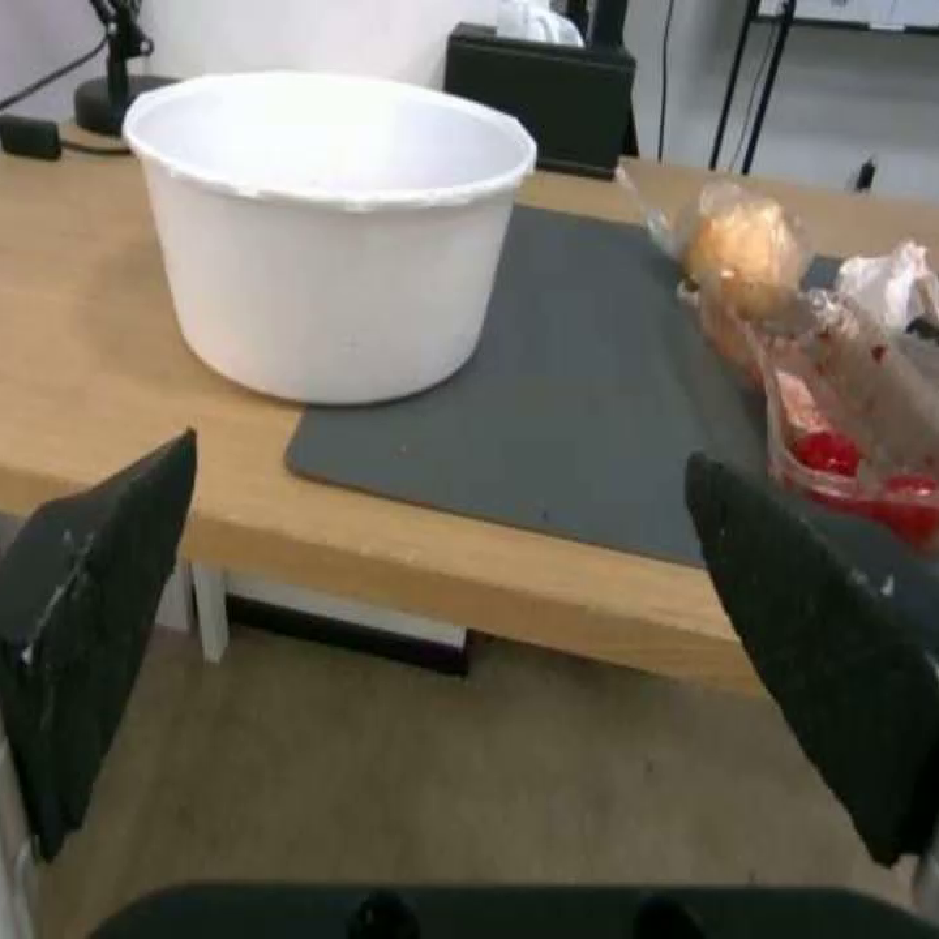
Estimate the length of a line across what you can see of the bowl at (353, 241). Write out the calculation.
Actual size ≈ 18.7 cm
Edge pixels: (154, 226), (501, 253)
Apparent size = √((501 − 154)² + (253 − 226)²) = 348 px
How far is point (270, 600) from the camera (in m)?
1.256
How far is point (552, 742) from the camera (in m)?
1.155
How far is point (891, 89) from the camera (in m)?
2.486
